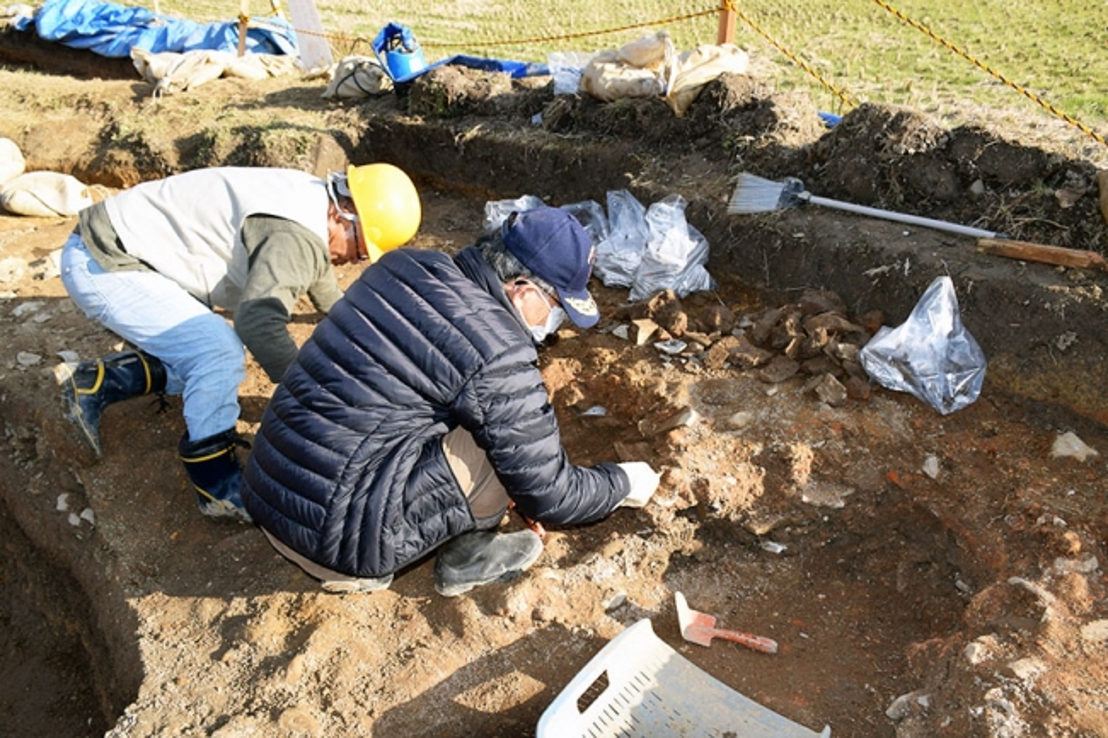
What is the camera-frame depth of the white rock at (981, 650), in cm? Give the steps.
Edge pixels: (963, 657), (998, 642)
Actual span parallel to the image plane: about 11.0 cm
Apparent span = sqrt((998 - 963)^2 + (657 - 642)^2) = 38 px
Focal length: about 810 px
Depth = focal length * actual span / apparent span = 810 * 11.0 / 38 = 234.5 cm
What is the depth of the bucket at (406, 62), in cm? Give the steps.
Edge pixels: (384, 64), (428, 64)
Actual span parallel to the image plane: about 34.0 cm
Apparent span = 428 - 384 = 44 px
Depth = focal length * actual span / apparent span = 810 * 34.0 / 44 = 625.9 cm
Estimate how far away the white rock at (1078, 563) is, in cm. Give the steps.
Edge pixels: (1053, 568), (1098, 561)
Actual span parallel to the image plane: about 15.1 cm
Apparent span = sqrt((1098 - 1053)^2 + (568 - 561)^2) = 46 px
Depth = focal length * actual span / apparent span = 810 * 15.1 / 46 = 265.9 cm
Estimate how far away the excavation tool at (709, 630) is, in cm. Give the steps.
Edge pixels: (673, 599), (777, 652)
Actual span parallel to the image plane: about 39.0 cm
Apparent span = sqrt((777 - 673)^2 + (652 - 599)^2) = 117 px
Depth = focal length * actual span / apparent span = 810 * 39.0 / 117 = 270.0 cm
